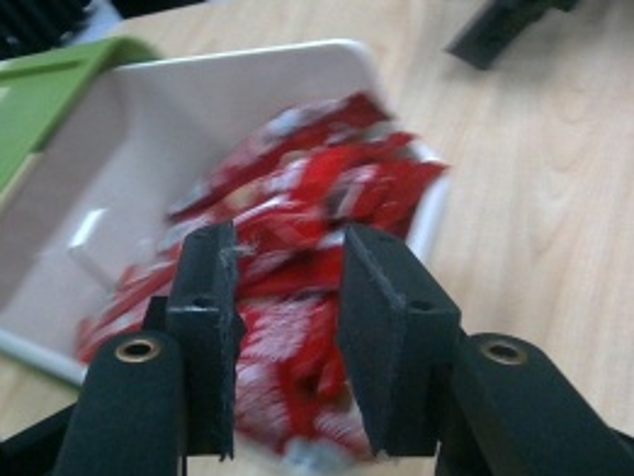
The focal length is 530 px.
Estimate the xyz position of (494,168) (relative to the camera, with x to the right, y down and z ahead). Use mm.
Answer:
(85, -34, 274)

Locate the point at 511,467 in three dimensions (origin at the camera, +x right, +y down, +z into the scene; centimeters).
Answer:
(2.0, 2.4, 5.8)

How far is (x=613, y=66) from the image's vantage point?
0.280 meters

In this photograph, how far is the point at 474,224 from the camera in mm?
259

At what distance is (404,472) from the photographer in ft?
0.672

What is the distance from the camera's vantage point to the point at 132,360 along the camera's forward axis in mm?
69

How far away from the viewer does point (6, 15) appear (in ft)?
4.597

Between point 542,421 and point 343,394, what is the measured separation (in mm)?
96

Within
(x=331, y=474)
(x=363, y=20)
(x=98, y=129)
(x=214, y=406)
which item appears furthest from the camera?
(x=363, y=20)

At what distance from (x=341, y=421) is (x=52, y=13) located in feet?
5.686

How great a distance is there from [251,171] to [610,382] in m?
0.154

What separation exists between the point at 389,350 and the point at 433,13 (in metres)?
0.333

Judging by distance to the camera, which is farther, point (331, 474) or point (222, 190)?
point (222, 190)

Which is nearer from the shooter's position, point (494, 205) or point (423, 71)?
point (494, 205)

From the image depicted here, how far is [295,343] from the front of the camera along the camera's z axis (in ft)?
0.527

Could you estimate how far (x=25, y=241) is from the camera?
20.8 cm

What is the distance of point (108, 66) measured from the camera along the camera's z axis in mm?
226

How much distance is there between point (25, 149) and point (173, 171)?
82 mm

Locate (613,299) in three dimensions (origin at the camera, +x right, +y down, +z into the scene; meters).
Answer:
(0.111, 0.024, 0.217)

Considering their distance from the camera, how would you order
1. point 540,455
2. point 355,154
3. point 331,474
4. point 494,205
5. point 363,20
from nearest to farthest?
point 540,455, point 331,474, point 355,154, point 494,205, point 363,20

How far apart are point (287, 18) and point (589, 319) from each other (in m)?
0.331

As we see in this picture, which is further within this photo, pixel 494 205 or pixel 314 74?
pixel 494 205

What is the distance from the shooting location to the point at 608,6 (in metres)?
0.304
